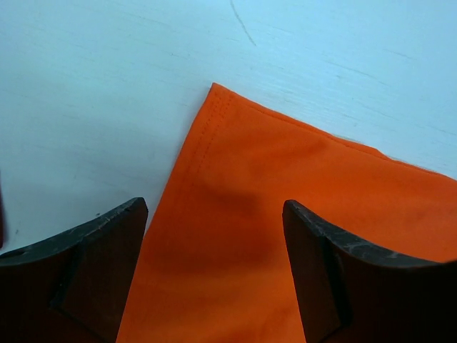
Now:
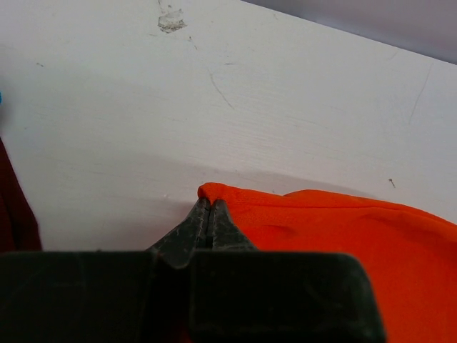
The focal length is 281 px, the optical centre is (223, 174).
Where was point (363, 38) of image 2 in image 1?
out of view
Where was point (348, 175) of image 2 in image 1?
[400, 152]
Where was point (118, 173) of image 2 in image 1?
[95, 120]
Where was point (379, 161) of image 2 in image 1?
[451, 137]
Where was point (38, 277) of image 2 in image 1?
on the gripper
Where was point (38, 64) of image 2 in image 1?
out of view
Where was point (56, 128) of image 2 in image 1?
[23, 55]
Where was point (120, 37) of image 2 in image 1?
out of view
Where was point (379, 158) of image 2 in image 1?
[452, 134]
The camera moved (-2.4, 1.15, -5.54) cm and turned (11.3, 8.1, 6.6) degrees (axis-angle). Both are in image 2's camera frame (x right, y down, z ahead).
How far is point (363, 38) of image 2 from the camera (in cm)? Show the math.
Same point in image 1: out of view, so can't triangulate
Depth ≈ 31.8 cm
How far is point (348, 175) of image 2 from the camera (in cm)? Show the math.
Same point in image 1: (400, 152)
Lens distortion: small
With the camera's turn undone = (400, 152) rotated by (-11.3, -8.1, -6.6) degrees = (348, 191)
Shift in y = 191 - 175 = 16 px
Pixels from centre = 191 - 174 = 17 px
Depth = (focal length · move down - pixels from centre · move ahead) / shift = (281 · 1.15 - 17 · (-5.54)) / 16 = (323.15 - (-94.18)) / 16 = 417.33 / 16 = 26.1 cm
